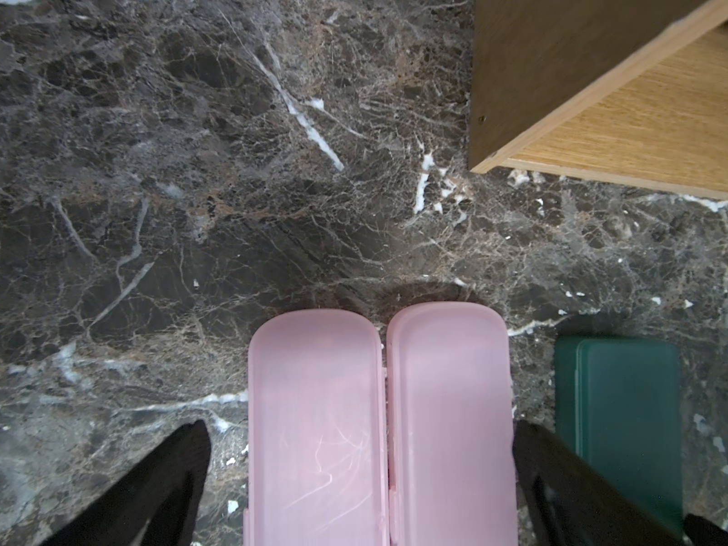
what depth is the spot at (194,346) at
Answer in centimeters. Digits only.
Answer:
17.9
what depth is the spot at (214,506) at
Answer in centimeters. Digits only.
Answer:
17.7
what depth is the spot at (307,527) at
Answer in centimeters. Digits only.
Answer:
16.9
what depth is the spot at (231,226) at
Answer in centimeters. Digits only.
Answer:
18.4
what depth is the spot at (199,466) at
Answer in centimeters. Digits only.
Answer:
8.7
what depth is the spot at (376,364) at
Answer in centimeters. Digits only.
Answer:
17.6
